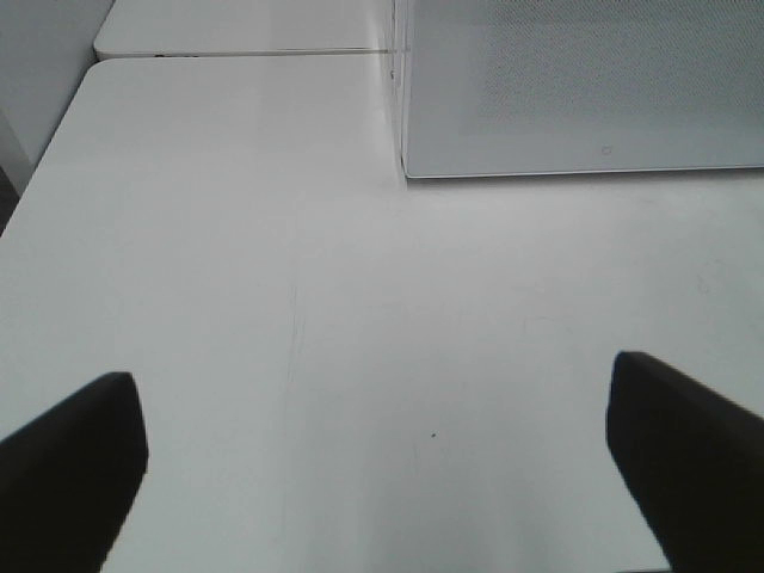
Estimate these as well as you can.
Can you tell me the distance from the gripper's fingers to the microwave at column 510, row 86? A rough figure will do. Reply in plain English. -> From the end effector fingertips to the microwave it is 39 cm.
